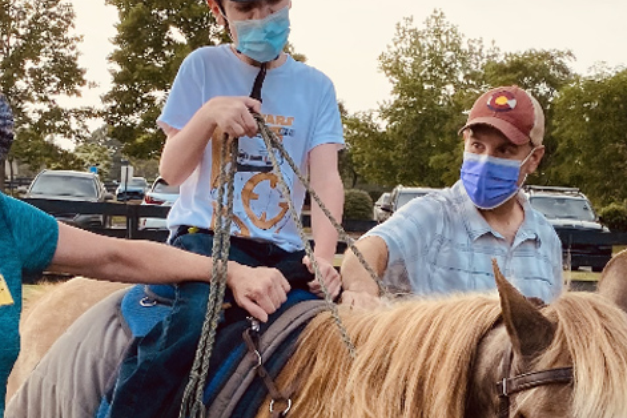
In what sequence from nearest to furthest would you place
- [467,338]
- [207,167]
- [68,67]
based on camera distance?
[467,338] → [207,167] → [68,67]

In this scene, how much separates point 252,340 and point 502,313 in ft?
2.75

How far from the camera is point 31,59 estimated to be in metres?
25.8

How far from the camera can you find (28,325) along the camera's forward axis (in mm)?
3822

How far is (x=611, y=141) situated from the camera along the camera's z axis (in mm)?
40446

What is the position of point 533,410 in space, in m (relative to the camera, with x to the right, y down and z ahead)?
(0.46, 0.42, 1.96)

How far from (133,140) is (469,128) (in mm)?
25264

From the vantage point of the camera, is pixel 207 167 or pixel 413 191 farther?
pixel 413 191

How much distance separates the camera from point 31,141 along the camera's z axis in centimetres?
2624

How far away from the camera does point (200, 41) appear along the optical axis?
92.9 feet

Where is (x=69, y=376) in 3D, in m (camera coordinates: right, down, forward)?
(-0.81, 0.56, 3.03)

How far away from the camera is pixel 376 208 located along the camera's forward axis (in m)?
25.0

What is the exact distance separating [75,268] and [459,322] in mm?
995

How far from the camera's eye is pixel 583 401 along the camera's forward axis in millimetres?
1856

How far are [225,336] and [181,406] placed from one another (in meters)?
0.24

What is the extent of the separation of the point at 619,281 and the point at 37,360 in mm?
2314

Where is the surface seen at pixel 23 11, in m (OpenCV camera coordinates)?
(-8.44, -5.75, 26.08)

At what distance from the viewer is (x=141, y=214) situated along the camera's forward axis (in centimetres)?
1225

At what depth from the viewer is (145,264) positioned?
2466 mm

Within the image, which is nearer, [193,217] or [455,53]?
[193,217]

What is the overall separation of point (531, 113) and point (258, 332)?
1.26m

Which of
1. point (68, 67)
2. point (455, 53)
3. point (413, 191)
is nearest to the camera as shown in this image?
point (413, 191)
